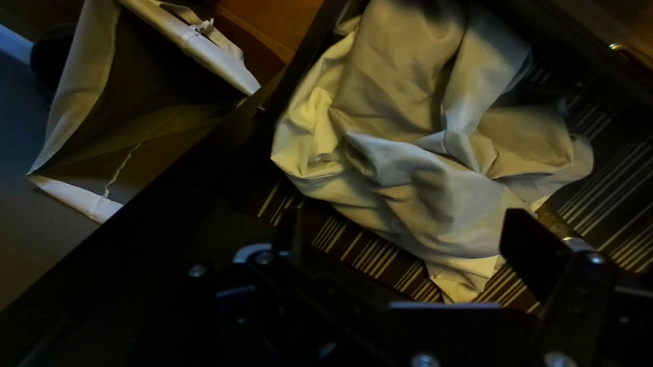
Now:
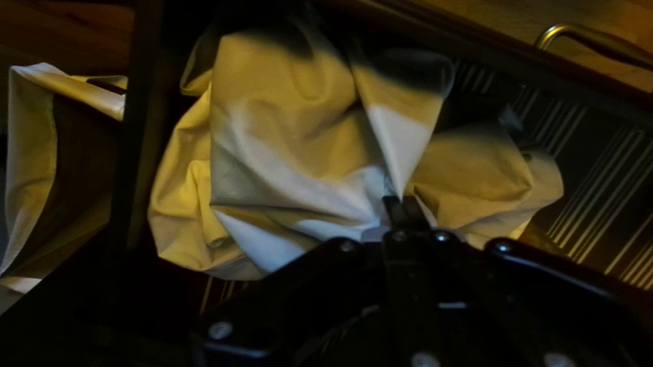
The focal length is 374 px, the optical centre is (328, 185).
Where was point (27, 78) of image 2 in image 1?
out of view
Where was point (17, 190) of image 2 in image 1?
[66, 95]
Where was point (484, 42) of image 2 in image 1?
[585, 38]
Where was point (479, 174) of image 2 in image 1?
[533, 144]
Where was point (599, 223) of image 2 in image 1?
[596, 213]
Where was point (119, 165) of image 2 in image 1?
[286, 74]
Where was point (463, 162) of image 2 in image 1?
[522, 133]
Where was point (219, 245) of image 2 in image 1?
[317, 160]
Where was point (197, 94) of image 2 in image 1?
[344, 33]
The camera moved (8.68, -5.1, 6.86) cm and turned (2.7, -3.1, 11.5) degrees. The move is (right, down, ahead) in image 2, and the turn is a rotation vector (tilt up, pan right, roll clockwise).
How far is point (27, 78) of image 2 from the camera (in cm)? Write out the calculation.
Match in image 1: out of view, so can't triangulate
Depth by eye ≈ 59.9 cm
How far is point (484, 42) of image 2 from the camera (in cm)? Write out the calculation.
Match in image 1: (585, 38)
Lens distortion: small
Corrected for the turn = (585, 38) rotated by (-2.7, 3.1, -11.5) degrees = (576, 2)
Parallax in x = 576 − 484 = 92 px
Pixels from centre = 576 − 328 = 248 px
Depth = (focal length × move right − pixels from centre × move ahead) / parallax = (374 × 8.68 − 248 × 6.86) / 92 = (3246.32 − 1701.28) / 92 = 1545.04 / 92 = 16.8 cm
